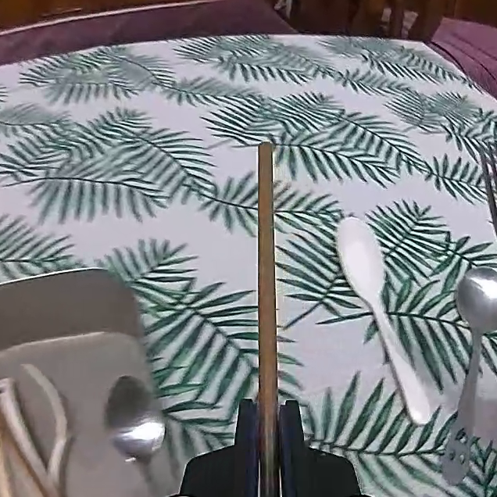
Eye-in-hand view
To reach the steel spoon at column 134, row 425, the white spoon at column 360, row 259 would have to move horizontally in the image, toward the left.
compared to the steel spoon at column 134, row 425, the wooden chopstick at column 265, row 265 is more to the right in this shot.
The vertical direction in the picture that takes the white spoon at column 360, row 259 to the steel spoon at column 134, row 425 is down.
